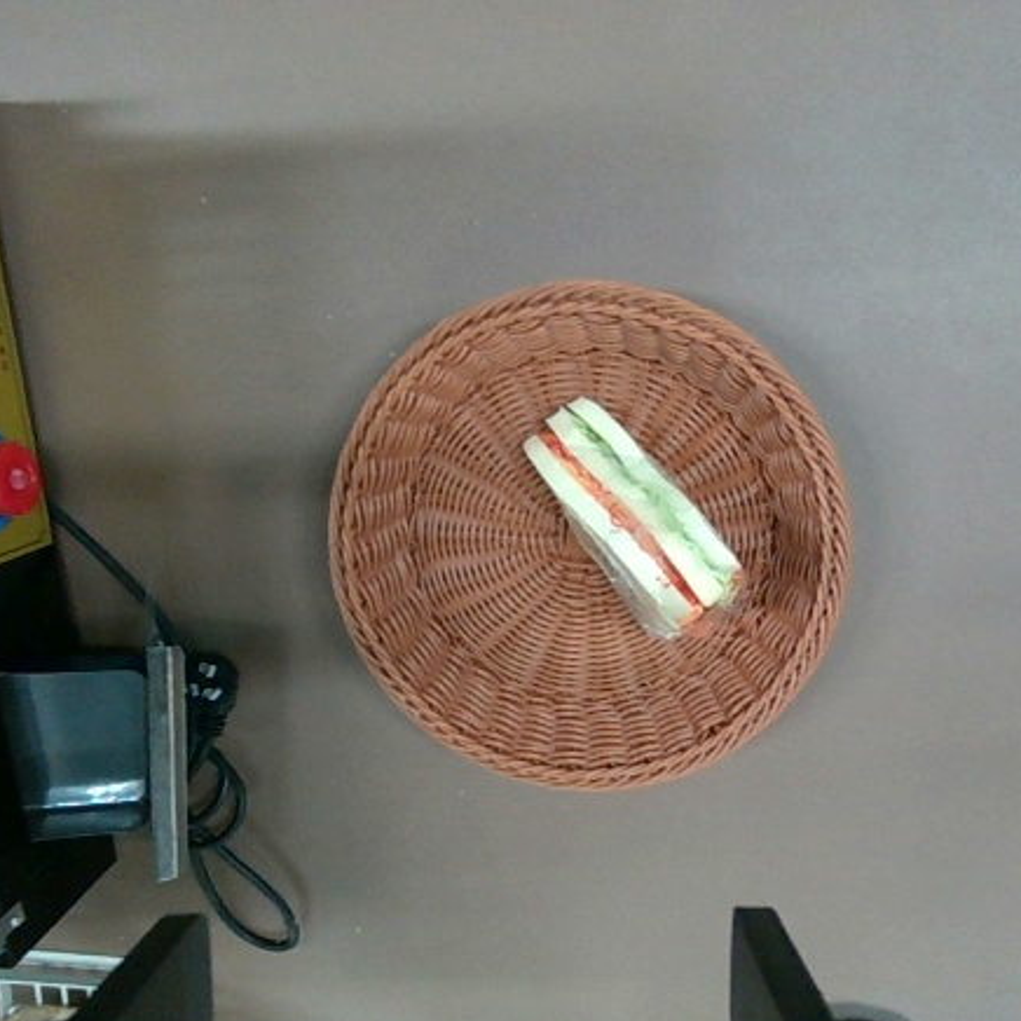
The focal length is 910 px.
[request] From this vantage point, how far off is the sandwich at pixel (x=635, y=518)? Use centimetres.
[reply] Depth: 46.0 cm.
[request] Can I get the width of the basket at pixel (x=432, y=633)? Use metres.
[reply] Probably around 0.292 m.
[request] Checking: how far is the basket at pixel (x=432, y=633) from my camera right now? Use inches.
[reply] Estimated at 22.2 in.
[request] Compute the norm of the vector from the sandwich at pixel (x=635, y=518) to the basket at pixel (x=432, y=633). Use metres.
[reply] 0.172 m
